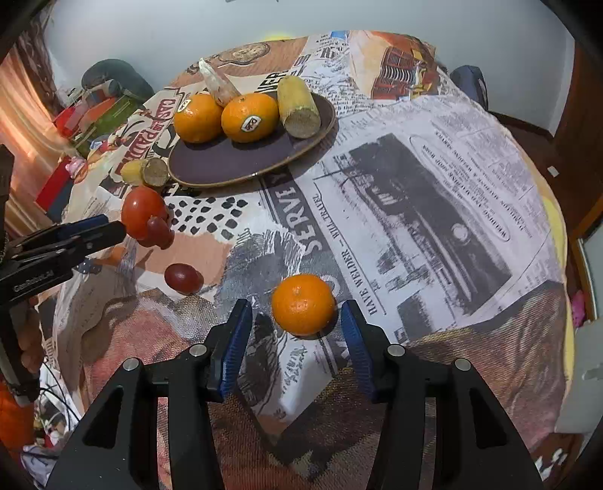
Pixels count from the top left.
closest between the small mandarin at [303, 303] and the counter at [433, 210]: the small mandarin
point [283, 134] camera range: 22.7 cm
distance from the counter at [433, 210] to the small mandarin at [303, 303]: 11.9 cm
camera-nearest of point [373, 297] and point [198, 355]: point [198, 355]
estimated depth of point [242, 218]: 17.4 cm
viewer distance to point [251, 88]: 33.9 cm
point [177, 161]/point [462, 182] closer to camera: point [462, 182]
